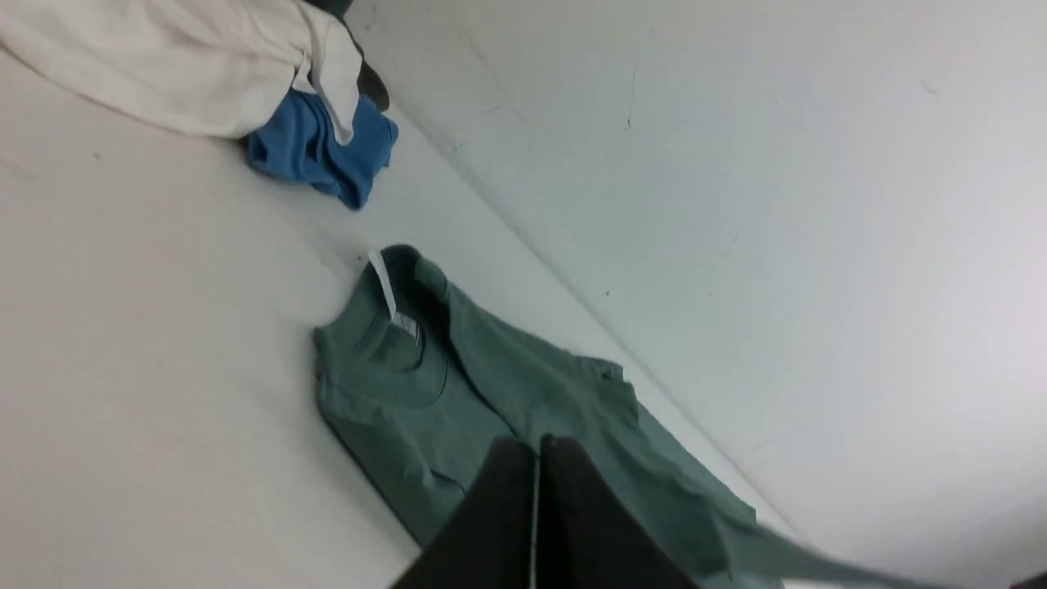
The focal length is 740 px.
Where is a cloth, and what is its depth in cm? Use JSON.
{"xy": [194, 64], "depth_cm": 38.8}
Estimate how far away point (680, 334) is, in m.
0.93
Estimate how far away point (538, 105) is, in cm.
78.7
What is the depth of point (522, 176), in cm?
83.3
